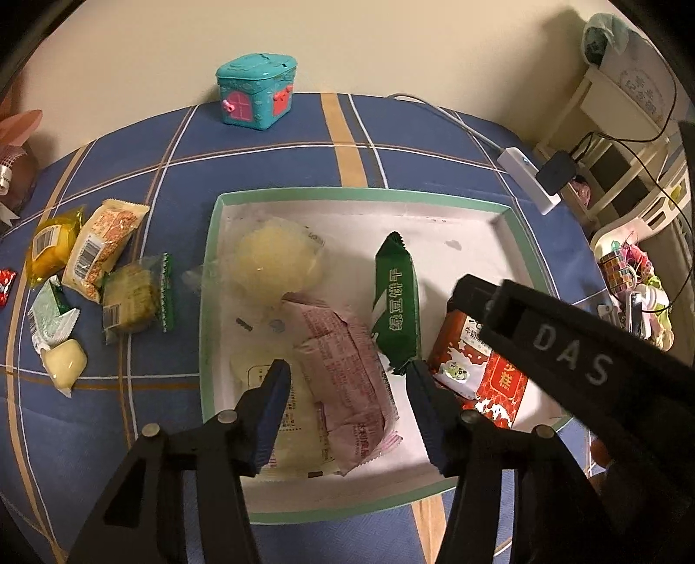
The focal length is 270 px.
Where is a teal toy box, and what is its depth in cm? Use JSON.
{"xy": [256, 83], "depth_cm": 20.0}
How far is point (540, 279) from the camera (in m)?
0.216
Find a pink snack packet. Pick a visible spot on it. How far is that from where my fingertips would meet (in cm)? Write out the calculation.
Where the fingertips would meet: pixel (345, 367), depth ≈ 13.1 cm
Pink snack packet: pixel (336, 351), depth ≈ 13.6 cm
Forward = object depth − fingertip depth = 13.6 − 13.1 = 0.5 cm
Right of the fingertips ≈ -0.5 cm
Down from the fingertips ≈ -0.7 cm
Total distance = √(forward² + right² + down²) = √(0.5² + (-0.5)² + (-0.7)²) = 1.0 cm
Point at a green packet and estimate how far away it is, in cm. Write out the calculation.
Position in the image: (396, 304)
Edge pixels: (374, 303), (418, 301)
Apparent size = √((418 − 374)² + (303 − 301)²) = 44 px
Physical size ≈ 2.7 cm
Depth = focal length × physical size / apparent size = 270 × 2.7 / 44 = 16.6 cm
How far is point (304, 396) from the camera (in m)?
0.149
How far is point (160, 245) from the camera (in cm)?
18.9
